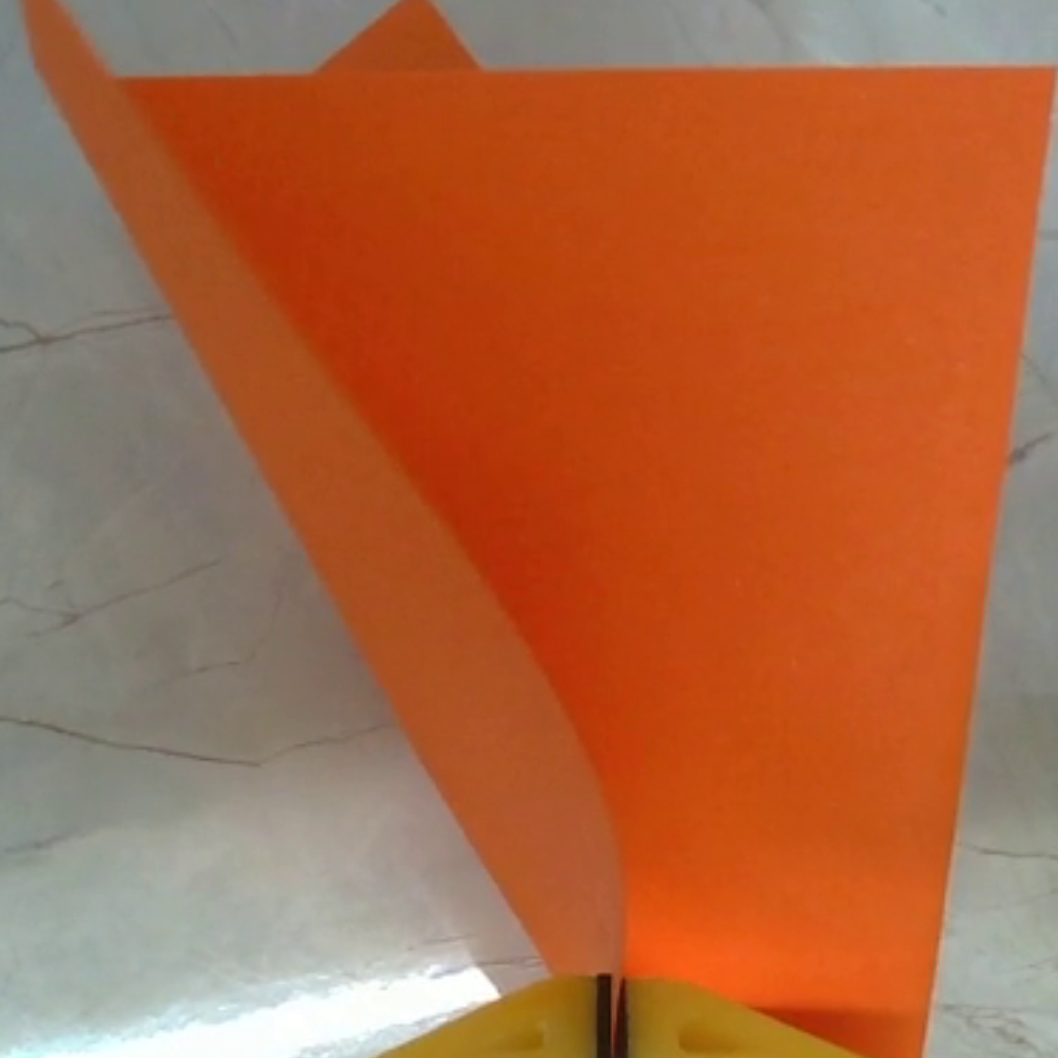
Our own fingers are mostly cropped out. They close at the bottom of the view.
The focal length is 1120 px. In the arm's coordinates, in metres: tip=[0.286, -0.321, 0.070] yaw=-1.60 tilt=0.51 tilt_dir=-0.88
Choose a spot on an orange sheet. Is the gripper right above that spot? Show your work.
Orange sheet: pixel (694, 731)
Spot straight below the gripper: (455, 857)
Gap right in the image ≈ 0.019 m
Gap up in the image ≈ 0.021 m
Image right, in the arm's axes = (cos(yaw), sin(yaw)) = (cos(-1.60), sin(-1.60)) = (-0.029, -1.000)
Image up, in the arm's axes = (-sin(yaw), cos(yaw)) = (1.000, -0.029)
Move = gap right × image right + gap up × image up = 0.019 × (-0.029, -1.000) + 0.021 × (1.000, -0.029) = (0.020, -0.020) m
Goal = tip + move = (0.286, -0.321) + (0.020, -0.020) = (0.306, -0.341) m
Length of the move = √(0.020² + (-0.020)²) = 0.028 m
Lined up (within 0.02 m)? 0.028 ≥ 0.02, so no
